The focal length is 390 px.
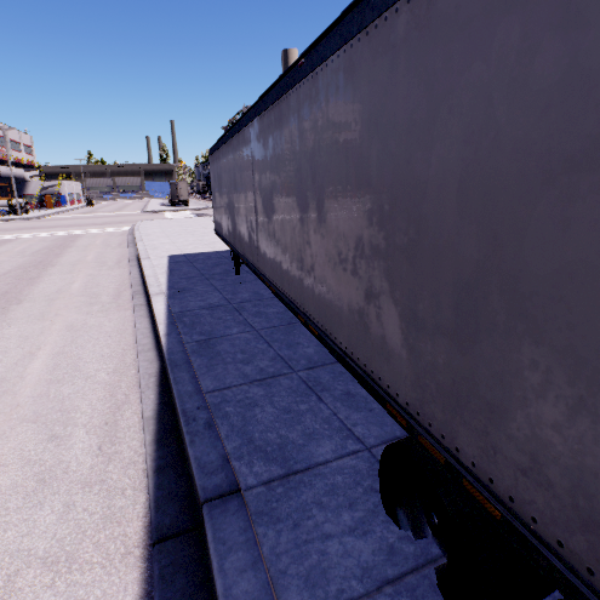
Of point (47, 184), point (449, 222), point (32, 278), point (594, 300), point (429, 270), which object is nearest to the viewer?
point (594, 300)

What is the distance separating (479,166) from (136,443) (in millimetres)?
4410

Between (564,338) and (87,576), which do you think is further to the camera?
(87,576)

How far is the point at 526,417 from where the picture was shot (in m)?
1.71

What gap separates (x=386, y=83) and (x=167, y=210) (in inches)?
1901

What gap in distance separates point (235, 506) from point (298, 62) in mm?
4146

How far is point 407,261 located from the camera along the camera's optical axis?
239 cm

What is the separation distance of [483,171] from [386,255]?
0.98m

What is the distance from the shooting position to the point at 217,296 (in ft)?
29.9

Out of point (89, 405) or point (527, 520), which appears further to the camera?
point (89, 405)

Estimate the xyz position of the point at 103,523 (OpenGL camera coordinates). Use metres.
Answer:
(-1.69, -1.90, -3.46)

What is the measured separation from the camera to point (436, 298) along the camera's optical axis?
217 cm

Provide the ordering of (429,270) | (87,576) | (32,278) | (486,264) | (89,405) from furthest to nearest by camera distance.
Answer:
(32,278)
(89,405)
(87,576)
(429,270)
(486,264)

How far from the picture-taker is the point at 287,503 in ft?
10.7

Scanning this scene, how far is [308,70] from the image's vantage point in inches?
137

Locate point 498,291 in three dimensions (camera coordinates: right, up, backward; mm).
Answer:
(885, 44, -1743)

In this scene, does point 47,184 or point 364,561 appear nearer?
point 364,561

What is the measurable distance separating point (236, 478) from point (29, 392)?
3952mm

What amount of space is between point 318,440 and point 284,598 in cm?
154

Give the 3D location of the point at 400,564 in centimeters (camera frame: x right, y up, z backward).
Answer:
(67, -176, -275)

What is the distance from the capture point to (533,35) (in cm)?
139

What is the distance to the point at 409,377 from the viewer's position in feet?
8.42

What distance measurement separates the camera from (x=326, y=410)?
4498 mm
